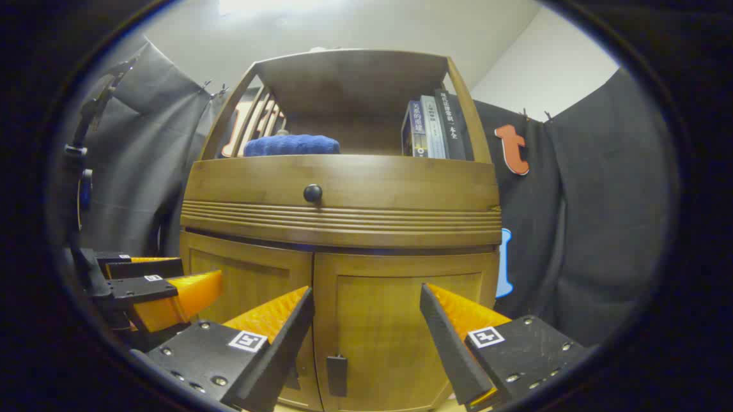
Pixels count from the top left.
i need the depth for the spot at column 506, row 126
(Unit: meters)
roughly 0.73 m
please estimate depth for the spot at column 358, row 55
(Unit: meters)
roughly 0.41 m
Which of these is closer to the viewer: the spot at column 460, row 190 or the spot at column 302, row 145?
the spot at column 460, row 190
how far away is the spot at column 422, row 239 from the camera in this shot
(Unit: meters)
roughly 0.23 m
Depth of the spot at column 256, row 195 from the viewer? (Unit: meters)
roughly 0.24 m
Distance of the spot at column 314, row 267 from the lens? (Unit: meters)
roughly 0.23 m
